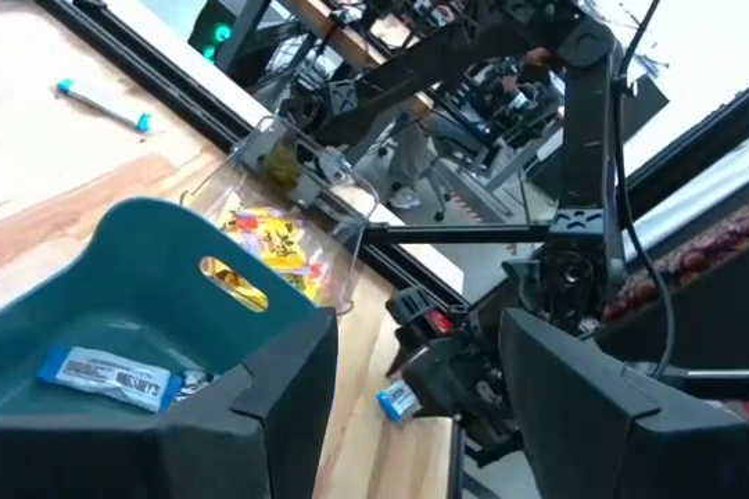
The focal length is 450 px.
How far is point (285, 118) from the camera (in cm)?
58.2
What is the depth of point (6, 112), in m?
0.43
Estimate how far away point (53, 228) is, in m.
0.38
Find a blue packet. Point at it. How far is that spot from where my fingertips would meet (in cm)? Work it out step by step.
Where the fingertips would meet: pixel (424, 331), depth ~ 11.0 cm
Blue packet: pixel (85, 369), depth ~ 31.5 cm
Ahead = object depth - fingertip depth = 31.5 - 11.0 = 20.5 cm
Right of the fingertips ~ -22.1 cm
Down from the fingertips ~ 6.3 cm
Total distance = sqrt(ahead**2 + right**2 + down**2) = sqrt(20.5**2 + (-22.1)**2 + 6.3**2) = 30.8 cm
